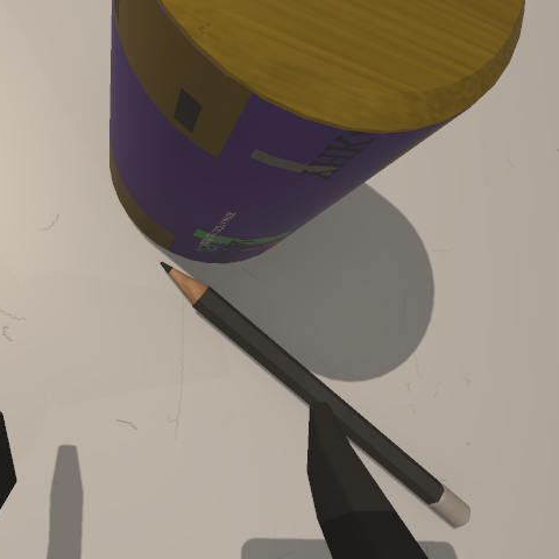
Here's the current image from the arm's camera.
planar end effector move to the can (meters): right by 0.026; up by 0.080
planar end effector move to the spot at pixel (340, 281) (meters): right by 0.061; up by 0.016
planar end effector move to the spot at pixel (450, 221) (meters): right by 0.113; up by 0.034
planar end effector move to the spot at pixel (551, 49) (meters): right by 0.183; up by 0.109
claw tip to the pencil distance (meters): 0.067
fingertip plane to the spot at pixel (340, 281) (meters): 0.074
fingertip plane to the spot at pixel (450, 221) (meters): 0.100
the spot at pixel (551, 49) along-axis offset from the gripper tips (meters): 0.163
